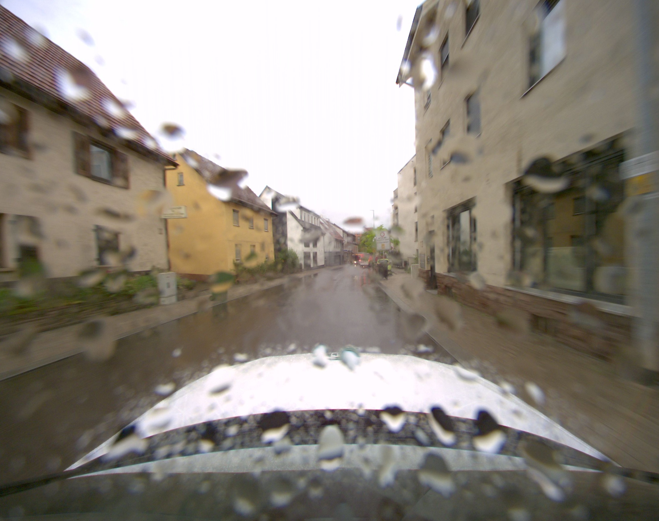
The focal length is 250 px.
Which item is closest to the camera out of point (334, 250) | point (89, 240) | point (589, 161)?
point (589, 161)

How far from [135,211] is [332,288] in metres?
8.88

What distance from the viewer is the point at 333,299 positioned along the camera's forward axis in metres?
9.53

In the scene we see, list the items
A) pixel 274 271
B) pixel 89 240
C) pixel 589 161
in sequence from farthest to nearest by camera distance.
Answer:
1. pixel 274 271
2. pixel 89 240
3. pixel 589 161

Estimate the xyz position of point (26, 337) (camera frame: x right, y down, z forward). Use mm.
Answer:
(-6476, 1630, 5188)

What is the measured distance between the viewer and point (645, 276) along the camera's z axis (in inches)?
114

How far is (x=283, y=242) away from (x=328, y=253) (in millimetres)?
19306

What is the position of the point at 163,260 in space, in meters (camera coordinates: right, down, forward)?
(-7.30, 0.05, 10.57)

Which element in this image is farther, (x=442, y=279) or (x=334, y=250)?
(x=334, y=250)

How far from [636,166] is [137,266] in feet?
41.2

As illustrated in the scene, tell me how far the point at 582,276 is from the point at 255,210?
19.9 metres

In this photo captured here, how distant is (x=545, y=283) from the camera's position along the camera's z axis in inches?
197

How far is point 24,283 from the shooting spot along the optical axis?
5.97m

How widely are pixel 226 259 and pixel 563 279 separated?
16.4 m

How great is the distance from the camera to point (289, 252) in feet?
92.1

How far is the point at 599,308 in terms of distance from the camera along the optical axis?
341 centimetres

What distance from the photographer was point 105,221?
8036 mm

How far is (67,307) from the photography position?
6127mm

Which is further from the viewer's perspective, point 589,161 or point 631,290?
point 589,161

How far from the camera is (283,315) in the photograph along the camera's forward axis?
686 centimetres

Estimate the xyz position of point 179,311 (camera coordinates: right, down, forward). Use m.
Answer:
(-4.97, 1.67, 7.91)

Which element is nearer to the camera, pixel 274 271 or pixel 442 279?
pixel 442 279

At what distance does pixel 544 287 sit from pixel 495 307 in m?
1.43
